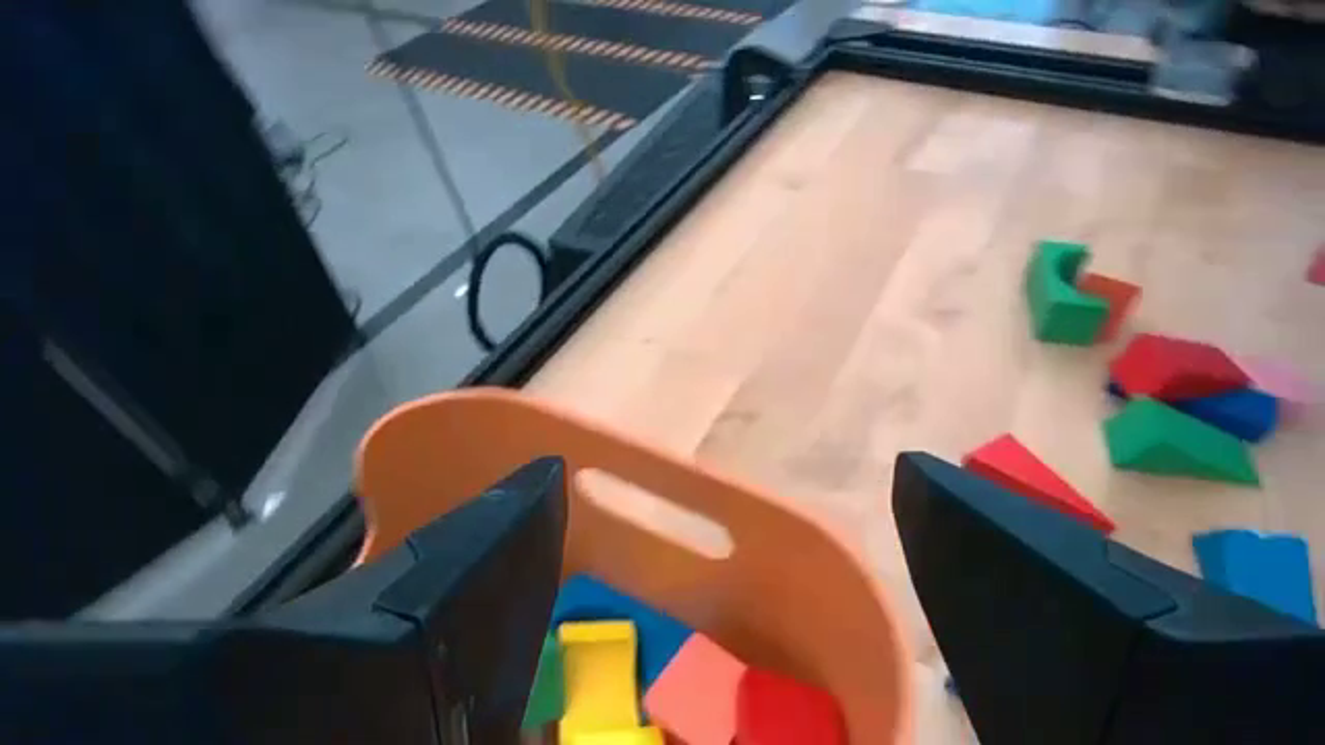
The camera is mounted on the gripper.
<question>To find the red block at x=1166, y=369 in a copy of this photo flipped top-to-bottom, should you look on the left or right?</question>
<answer>Right.</answer>
<question>Would you be wrong to say the light-green block at x=1166, y=443 is in neither the centre nor the left of the picture?</question>
<answer>No.</answer>
<question>If a pointer landed on the light-green block at x=1166, y=443 when it was meant for the yellow block at x=595, y=642, which direction would correct it, left or right?</question>
<answer>Left.</answer>
<question>In the camera image, which way does the gripper travel when it goes straight from the yellow block at x=595, y=642 over to the red block at x=1166, y=369: left or right?</question>
<answer>Right.</answer>
<question>With y measured upward from the image's bottom edge, is the y of the yellow block at x=595, y=642 greater than the y of the red block at x=1166, y=369?</question>
<answer>No.</answer>
